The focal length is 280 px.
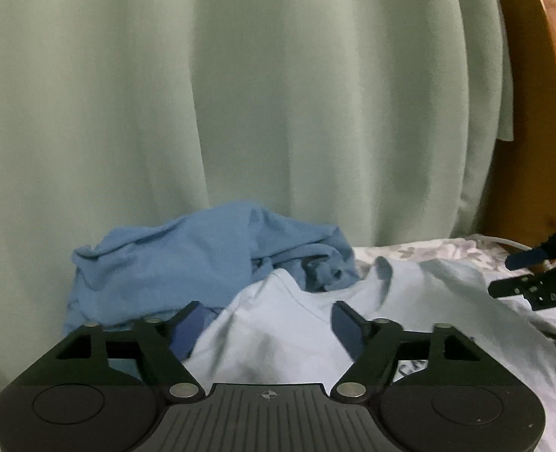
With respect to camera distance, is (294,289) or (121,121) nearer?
(294,289)

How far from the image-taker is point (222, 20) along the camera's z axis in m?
0.288

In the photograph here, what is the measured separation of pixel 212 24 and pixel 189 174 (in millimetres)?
208

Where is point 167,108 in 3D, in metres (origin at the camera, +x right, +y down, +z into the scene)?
(-0.135, -0.148, 0.308)

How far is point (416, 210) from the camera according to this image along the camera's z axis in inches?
16.42

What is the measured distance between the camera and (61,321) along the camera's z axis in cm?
27.0

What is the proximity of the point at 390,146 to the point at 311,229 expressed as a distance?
0.177 meters

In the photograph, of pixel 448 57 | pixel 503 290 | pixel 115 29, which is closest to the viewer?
pixel 503 290

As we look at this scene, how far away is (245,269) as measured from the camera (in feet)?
0.918

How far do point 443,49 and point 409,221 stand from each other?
0.281 metres

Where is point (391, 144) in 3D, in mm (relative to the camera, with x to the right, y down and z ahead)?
(169, -123, 384)

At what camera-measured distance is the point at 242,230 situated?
0.996 feet

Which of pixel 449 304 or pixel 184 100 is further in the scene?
pixel 184 100

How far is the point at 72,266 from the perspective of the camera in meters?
0.306

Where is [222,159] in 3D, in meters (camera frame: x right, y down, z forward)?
(-0.073, -0.090, 0.365)

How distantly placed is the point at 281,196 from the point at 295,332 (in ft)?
0.654

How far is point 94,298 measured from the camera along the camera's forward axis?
0.762 feet

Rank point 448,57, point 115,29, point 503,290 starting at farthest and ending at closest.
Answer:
point 448,57
point 115,29
point 503,290

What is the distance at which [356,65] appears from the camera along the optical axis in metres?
0.323

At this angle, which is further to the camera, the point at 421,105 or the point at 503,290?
the point at 421,105

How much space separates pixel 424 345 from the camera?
0.081 m

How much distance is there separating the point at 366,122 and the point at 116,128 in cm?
33.7

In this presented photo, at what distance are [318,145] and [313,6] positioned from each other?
188 millimetres
